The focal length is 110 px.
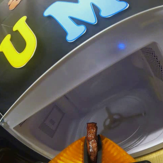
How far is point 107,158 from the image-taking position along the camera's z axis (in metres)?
0.072

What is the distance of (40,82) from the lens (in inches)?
4.37

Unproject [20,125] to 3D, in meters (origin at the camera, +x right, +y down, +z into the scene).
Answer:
(-0.128, 0.097, 0.184)

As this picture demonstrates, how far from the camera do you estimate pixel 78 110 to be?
403 mm

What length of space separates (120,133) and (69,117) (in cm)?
19.6

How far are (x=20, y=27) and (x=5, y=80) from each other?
40.9cm

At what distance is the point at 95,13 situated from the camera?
15.70 inches

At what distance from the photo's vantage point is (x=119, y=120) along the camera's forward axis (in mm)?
246

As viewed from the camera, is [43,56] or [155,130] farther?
[43,56]

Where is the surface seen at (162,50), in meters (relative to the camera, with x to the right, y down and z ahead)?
(0.072, -0.035, 0.076)

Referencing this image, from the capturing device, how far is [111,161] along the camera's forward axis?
67 millimetres

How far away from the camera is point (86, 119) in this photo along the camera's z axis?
0.338 m

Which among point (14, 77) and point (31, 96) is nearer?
point (31, 96)

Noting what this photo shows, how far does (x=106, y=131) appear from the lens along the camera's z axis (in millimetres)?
240

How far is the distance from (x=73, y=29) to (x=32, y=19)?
11.04 inches

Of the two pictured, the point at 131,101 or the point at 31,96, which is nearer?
the point at 31,96

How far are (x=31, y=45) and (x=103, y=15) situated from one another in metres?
0.405
